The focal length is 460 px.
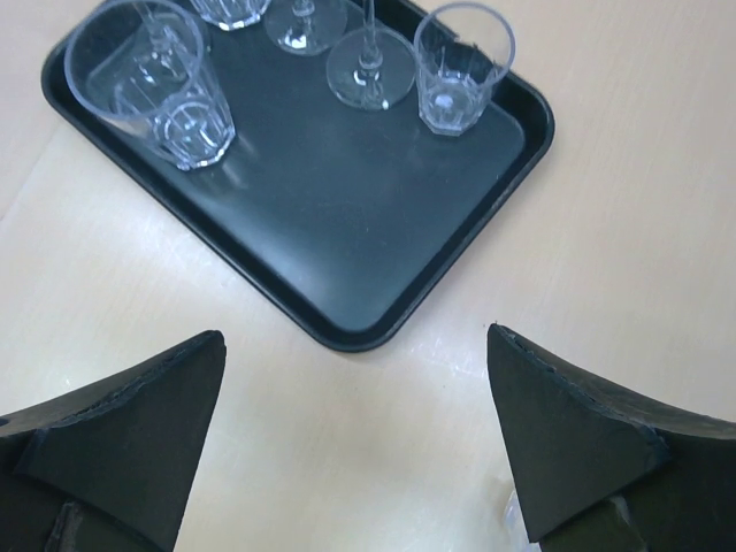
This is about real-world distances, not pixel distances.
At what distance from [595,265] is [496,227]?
7.5 cm

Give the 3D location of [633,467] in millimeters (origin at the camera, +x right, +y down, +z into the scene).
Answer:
(39, 28, 66)

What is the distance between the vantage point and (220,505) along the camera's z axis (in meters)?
0.305

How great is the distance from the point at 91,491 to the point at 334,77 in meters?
0.343

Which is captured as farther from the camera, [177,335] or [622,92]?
[622,92]

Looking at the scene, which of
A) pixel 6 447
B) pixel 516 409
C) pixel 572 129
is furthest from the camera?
pixel 572 129

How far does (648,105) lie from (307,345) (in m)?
0.318

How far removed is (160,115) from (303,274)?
0.447ft

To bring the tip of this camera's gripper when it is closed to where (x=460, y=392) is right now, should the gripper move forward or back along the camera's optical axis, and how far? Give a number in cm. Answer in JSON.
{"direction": "forward", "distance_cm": 16.4}

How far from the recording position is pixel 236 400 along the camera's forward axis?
1.040 ft

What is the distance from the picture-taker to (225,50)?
1.214ft

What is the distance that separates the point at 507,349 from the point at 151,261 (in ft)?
0.967

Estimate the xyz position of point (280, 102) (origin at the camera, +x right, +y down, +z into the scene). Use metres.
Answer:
(-0.071, -0.140, 0.358)

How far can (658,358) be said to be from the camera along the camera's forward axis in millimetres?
312

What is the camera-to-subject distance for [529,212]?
1.100 feet

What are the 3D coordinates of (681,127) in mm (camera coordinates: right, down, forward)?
(238, -117, 344)

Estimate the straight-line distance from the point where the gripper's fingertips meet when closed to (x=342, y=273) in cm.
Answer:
18.4

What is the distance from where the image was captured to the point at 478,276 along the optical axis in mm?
327

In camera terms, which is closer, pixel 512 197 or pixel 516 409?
pixel 516 409

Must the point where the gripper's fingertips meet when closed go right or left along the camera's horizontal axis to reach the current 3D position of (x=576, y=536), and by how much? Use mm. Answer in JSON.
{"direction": "right", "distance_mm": 44}

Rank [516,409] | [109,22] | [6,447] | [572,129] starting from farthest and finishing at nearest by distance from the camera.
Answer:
[572,129]
[109,22]
[516,409]
[6,447]

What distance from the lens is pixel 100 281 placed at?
0.337 meters

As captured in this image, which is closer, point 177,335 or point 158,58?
point 177,335

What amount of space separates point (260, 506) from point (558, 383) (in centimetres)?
27.2

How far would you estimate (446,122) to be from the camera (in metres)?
0.334

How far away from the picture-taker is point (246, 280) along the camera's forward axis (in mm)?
309

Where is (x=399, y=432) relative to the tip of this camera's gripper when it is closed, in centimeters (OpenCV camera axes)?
(2.5, 8.5, 16.0)
